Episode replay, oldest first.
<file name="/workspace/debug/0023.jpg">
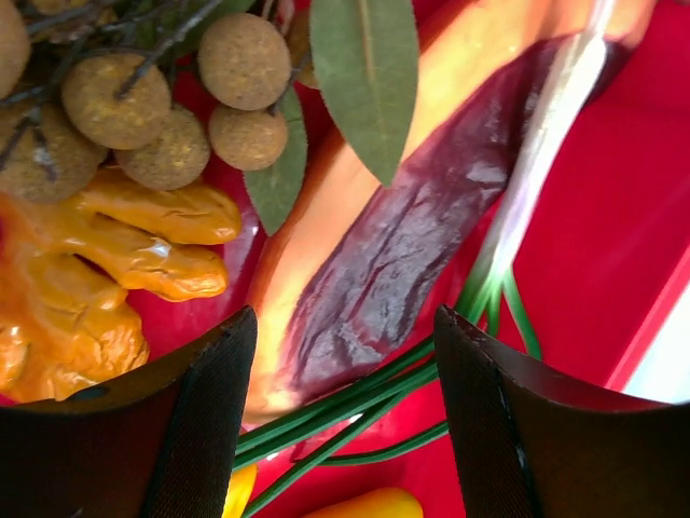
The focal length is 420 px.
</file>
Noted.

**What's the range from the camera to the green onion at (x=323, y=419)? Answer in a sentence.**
The camera is separated from the green onion at (x=323, y=419) by 19.8 cm.

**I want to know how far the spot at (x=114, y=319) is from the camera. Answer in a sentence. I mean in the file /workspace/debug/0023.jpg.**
The range from the camera to the spot at (x=114, y=319) is 16.4 cm.

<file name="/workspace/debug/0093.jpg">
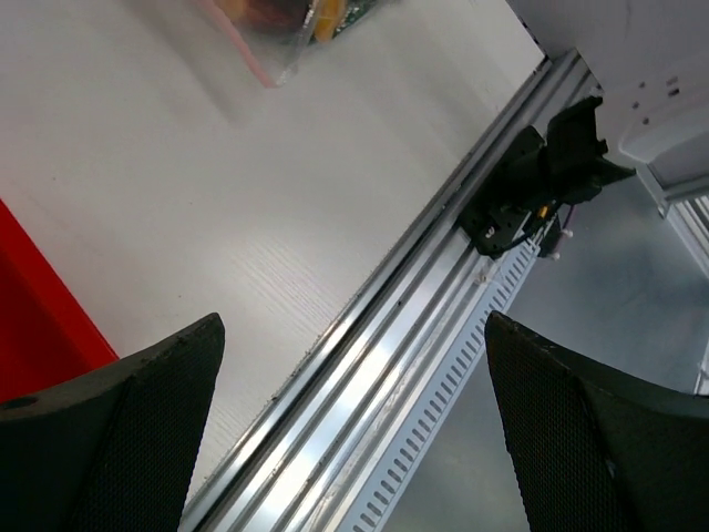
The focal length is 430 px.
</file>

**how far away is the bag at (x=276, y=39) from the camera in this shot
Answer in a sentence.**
Looking through the camera, the bag at (x=276, y=39) is about 39.9 cm away.

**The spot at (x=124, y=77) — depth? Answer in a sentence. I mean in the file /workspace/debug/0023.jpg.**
The distance from the camera to the spot at (x=124, y=77) is 10.0 cm.

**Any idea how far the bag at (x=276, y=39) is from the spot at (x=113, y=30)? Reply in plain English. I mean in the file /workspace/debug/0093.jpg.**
Straight-line distance, the bag at (x=276, y=39) to the spot at (x=113, y=30): 13.4 cm.

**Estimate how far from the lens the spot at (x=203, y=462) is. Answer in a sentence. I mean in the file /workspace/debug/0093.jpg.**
The spot at (x=203, y=462) sits 32.7 cm from the camera.

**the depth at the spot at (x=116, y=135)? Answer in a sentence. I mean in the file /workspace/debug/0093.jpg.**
Along the camera's viewing axis, the spot at (x=116, y=135) is 33.7 cm out.

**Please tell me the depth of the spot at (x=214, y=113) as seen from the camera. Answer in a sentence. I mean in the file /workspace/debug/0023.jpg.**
From where the picture was taken, the spot at (x=214, y=113) is about 12.9 cm away.

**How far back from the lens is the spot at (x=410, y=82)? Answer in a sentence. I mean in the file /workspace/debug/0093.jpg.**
From where the picture was taken, the spot at (x=410, y=82) is about 49.8 cm away.

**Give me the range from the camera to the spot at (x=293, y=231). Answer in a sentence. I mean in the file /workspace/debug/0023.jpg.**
The spot at (x=293, y=231) appears at a camera distance of 16.3 cm.

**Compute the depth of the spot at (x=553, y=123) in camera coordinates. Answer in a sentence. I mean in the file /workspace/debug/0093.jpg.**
Along the camera's viewing axis, the spot at (x=553, y=123) is 44.0 cm out.

